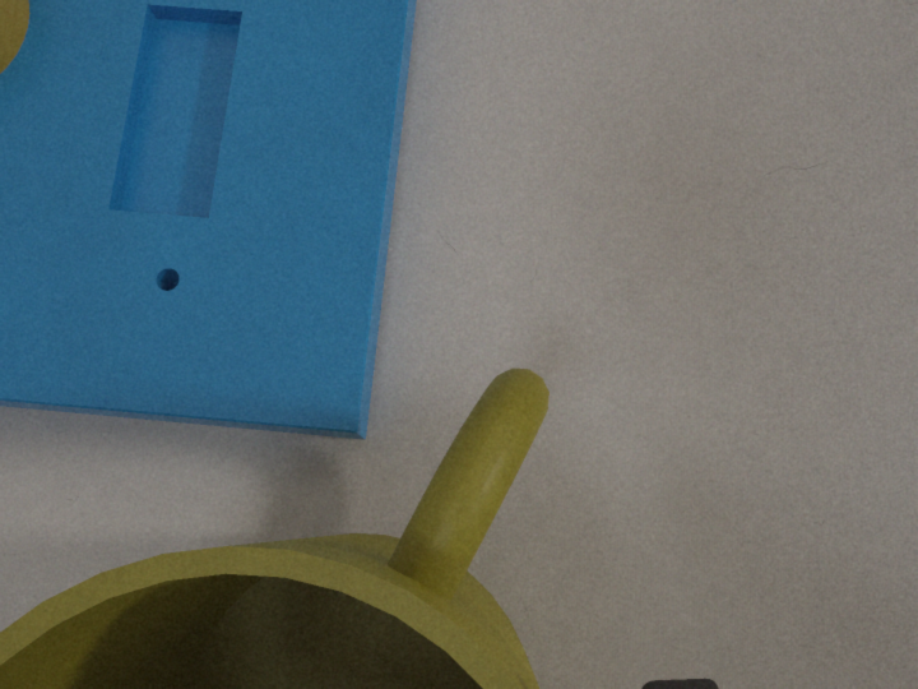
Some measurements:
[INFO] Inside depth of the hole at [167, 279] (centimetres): 1
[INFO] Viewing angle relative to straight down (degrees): 12
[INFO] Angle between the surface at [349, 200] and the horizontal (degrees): 0
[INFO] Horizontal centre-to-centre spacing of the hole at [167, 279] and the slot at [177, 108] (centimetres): 4
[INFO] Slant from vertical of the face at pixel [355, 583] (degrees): 90
